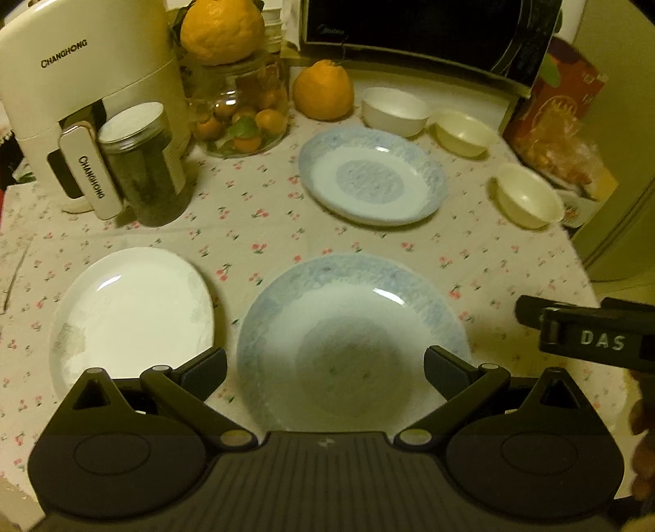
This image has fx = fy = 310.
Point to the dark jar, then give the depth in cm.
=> (147, 163), 23.7 cm
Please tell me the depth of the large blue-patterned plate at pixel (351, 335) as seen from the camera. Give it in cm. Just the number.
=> 24.3
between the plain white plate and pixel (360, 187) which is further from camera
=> pixel (360, 187)
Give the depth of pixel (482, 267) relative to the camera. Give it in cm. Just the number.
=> 30.5
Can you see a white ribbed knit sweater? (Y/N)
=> N.
